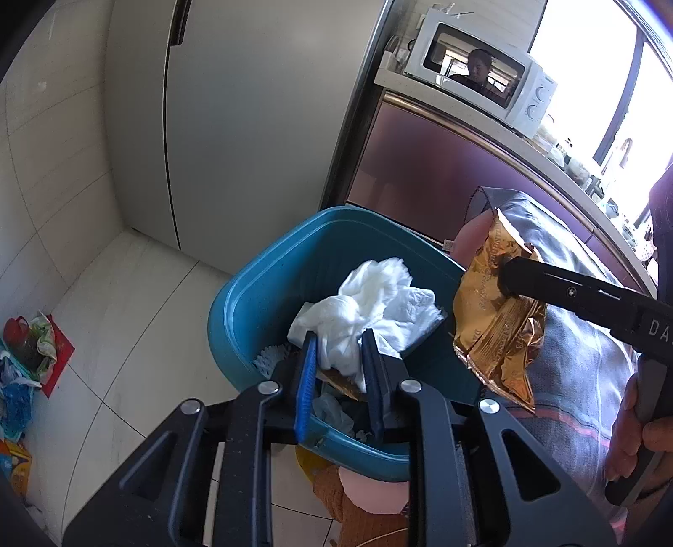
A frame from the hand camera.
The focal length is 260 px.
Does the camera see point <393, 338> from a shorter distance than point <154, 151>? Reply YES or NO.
YES
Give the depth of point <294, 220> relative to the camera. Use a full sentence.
The depth of point <294, 220> is 65 centimeters.
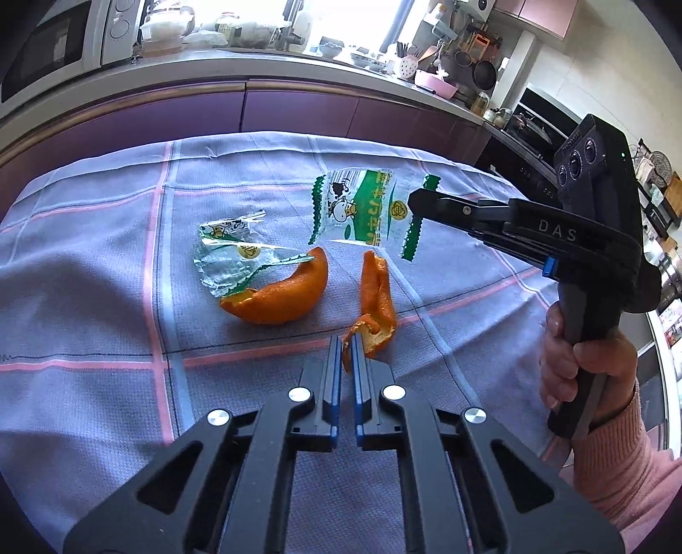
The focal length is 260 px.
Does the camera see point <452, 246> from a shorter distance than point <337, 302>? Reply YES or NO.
NO
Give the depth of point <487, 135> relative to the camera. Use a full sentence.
The depth of point <487, 135> is 119 centimeters.
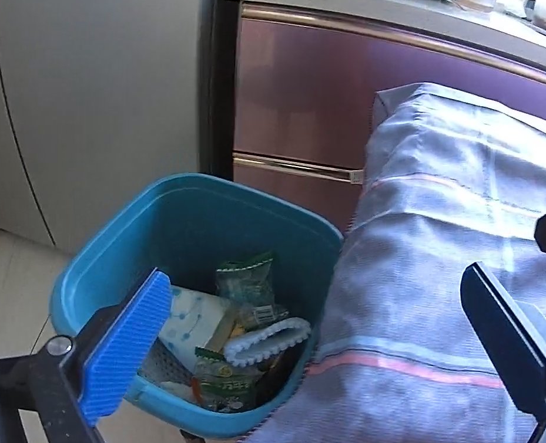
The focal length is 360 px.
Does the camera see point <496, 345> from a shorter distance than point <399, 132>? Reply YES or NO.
YES
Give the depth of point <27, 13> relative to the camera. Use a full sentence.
The depth of point <27, 13> is 50 centimeters.
